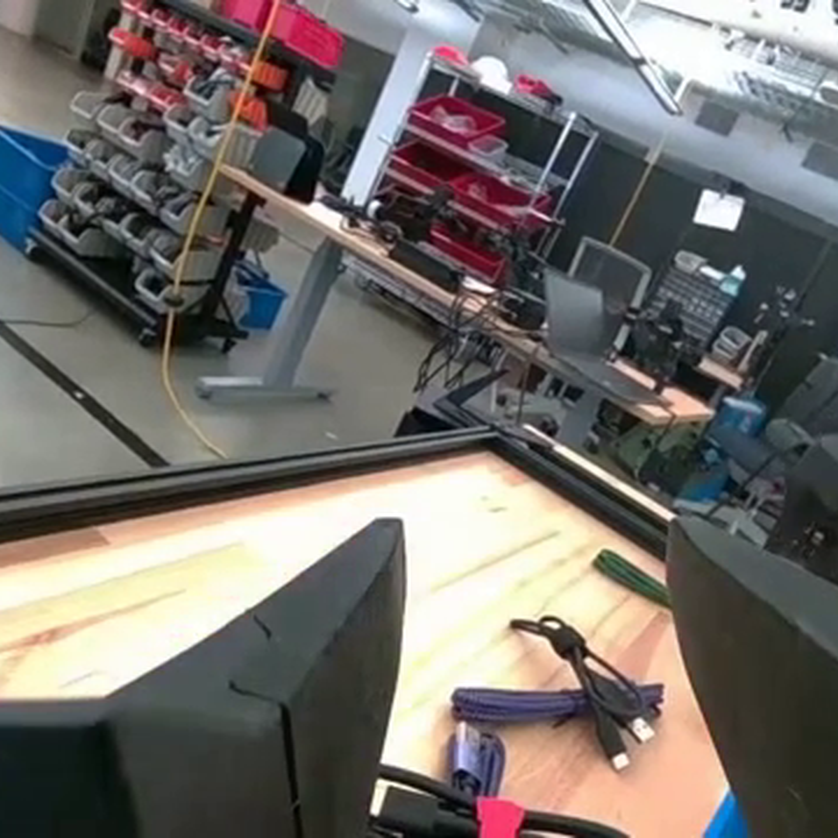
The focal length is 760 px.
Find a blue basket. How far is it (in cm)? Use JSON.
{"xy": [26, 154], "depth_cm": 338.9}
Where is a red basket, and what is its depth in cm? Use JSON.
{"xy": [445, 103], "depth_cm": 526.2}
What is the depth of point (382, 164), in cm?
525.8
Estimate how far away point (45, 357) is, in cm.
257.6
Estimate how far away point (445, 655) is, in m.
0.447
